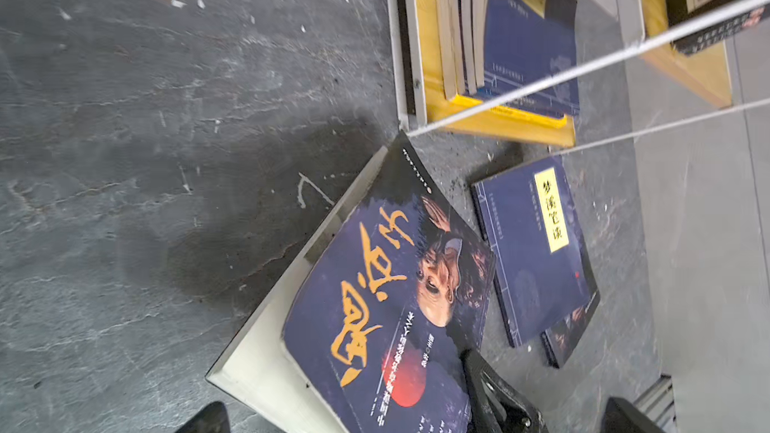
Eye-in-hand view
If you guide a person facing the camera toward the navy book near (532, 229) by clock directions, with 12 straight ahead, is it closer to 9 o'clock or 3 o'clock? 9 o'clock
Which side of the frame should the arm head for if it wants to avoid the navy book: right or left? Left
